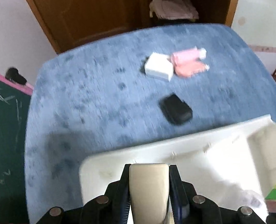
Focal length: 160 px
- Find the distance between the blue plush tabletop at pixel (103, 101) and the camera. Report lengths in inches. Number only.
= 13.1
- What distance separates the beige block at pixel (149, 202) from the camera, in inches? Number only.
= 3.2
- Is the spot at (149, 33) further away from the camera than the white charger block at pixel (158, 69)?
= Yes.
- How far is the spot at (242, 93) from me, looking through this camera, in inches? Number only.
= 11.7
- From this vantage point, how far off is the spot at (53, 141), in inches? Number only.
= 12.0
